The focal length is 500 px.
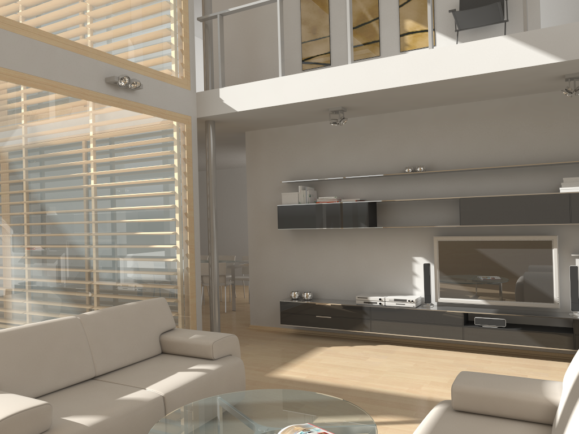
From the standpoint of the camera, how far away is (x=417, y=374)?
466 cm

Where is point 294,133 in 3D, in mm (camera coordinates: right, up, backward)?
(70, 1085, -6523)

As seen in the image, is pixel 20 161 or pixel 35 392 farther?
pixel 20 161

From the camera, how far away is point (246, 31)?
6.87 meters

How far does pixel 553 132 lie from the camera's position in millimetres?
5098

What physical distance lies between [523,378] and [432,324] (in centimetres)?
273

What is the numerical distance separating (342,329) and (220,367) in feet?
8.31

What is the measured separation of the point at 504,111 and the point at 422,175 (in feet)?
3.55

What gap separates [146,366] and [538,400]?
256 cm

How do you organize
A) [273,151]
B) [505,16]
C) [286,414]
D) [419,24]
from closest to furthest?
[286,414] → [505,16] → [419,24] → [273,151]

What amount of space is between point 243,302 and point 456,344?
441cm

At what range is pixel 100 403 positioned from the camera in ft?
9.57

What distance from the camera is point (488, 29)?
539 centimetres

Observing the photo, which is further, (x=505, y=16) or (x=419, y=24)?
(x=419, y=24)

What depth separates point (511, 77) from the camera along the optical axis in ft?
14.9

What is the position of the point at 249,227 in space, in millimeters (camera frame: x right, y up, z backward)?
(-546, -143, -6872)

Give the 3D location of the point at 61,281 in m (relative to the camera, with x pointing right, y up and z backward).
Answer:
(-1.94, -0.55, -4.26)

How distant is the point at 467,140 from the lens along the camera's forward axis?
216 inches

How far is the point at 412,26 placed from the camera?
5772 millimetres

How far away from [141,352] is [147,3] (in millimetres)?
3601

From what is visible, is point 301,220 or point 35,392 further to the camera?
point 301,220

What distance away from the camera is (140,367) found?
3627 millimetres

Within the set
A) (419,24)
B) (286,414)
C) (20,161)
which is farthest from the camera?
(419,24)
